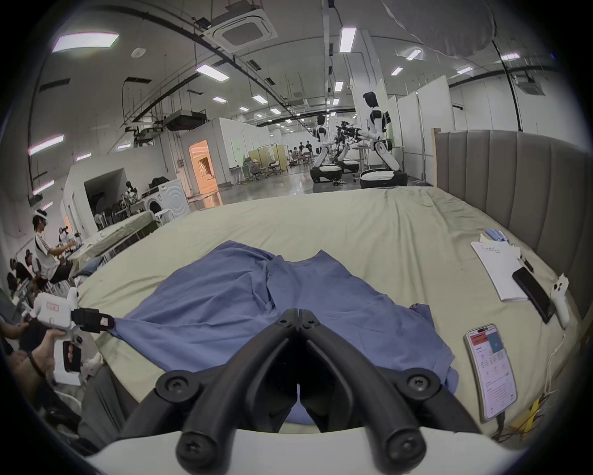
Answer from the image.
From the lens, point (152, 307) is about three hundred eleven millimetres away.
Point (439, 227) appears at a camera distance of four hundred thirty-one millimetres.
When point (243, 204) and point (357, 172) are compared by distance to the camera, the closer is point (243, 204).
